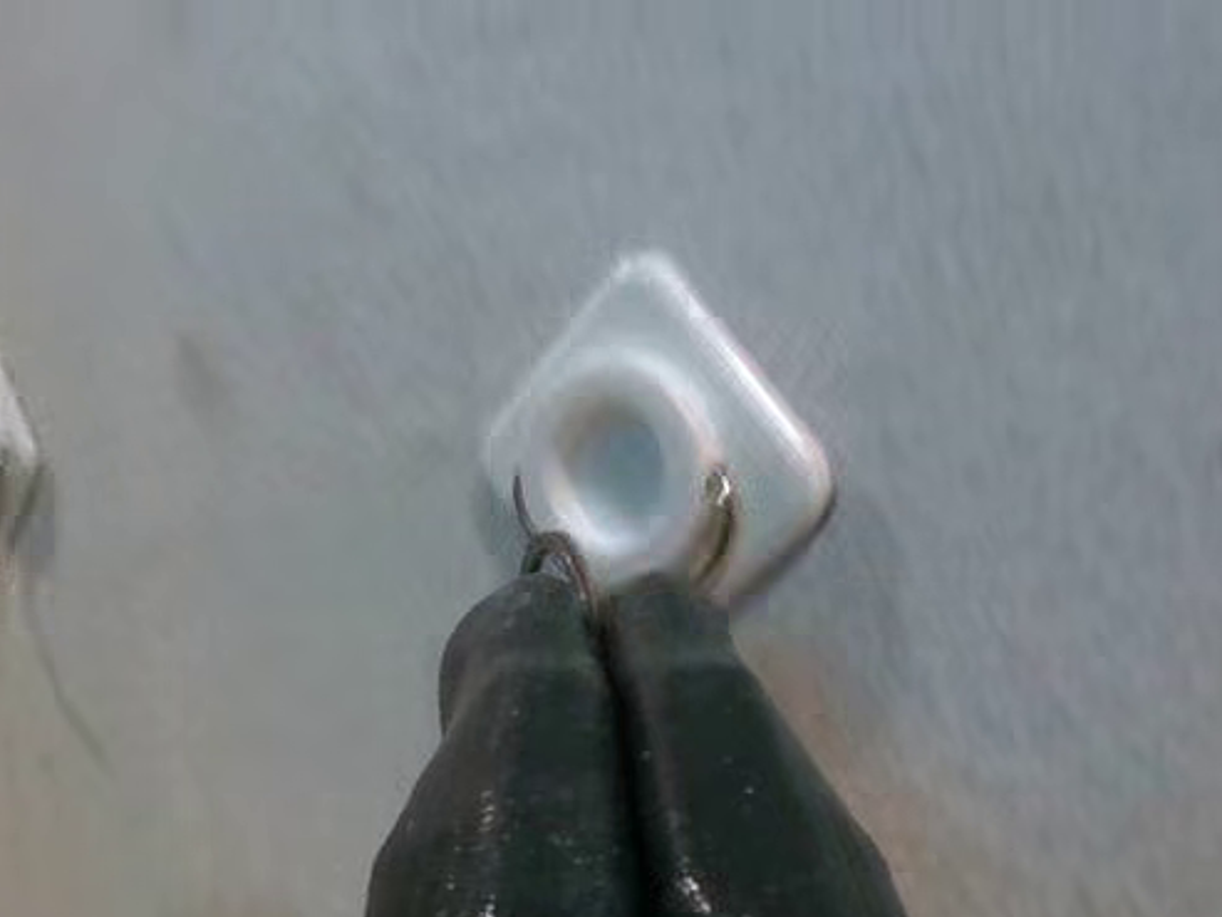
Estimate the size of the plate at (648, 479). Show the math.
Physical size ≈ 3.3 cm
Endpoints: (584, 558), (749, 357)
Size in pixels = √((749 - 584)² + (558 - 357)²) = 260 px
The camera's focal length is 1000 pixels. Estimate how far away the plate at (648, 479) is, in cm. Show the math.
Distance = focal length · physical size / size in pixels = 1000 · 3.3 / 260 = 12.7 cm
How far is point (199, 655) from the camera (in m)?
0.220
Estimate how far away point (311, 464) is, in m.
0.181
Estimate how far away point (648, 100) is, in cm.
12.3
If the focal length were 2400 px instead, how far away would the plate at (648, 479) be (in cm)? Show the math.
Distance = focal length · physical size / size in pixels = 2400 · 3.3 / 260 = 30.5 cm
